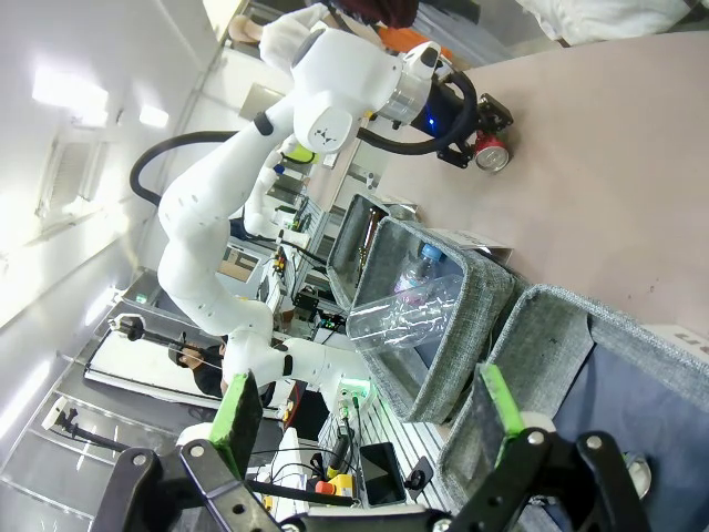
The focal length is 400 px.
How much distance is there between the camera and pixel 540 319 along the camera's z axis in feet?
1.16

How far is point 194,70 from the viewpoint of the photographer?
458.2cm

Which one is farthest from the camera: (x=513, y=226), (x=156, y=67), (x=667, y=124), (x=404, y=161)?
(x=156, y=67)

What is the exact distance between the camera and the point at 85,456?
2.66m

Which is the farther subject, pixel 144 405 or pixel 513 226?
pixel 144 405

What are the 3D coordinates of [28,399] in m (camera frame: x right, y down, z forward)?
(-2.909, 1.117, 2.590)

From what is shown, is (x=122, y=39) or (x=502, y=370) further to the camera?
(x=122, y=39)

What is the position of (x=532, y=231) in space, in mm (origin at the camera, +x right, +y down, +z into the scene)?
(226, -55, 481)

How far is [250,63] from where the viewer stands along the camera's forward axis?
510.8 cm

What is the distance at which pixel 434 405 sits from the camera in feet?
1.51

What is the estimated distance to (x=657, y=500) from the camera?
21.1 centimetres

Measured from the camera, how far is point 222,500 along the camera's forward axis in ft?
0.25

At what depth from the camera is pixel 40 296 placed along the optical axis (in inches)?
105.71

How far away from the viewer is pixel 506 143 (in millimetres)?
586

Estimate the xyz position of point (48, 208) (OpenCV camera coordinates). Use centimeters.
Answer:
(-239.1, -50.3, 244.9)

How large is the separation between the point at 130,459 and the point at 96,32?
3517mm

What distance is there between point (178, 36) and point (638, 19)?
186.97 inches

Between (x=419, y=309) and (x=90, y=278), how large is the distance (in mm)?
4112

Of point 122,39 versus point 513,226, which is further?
point 122,39

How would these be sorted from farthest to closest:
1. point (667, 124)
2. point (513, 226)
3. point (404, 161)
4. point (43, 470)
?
point (43, 470), point (404, 161), point (513, 226), point (667, 124)

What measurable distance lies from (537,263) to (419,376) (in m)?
0.25

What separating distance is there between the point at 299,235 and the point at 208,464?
8.251ft

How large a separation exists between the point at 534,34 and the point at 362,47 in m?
1.69
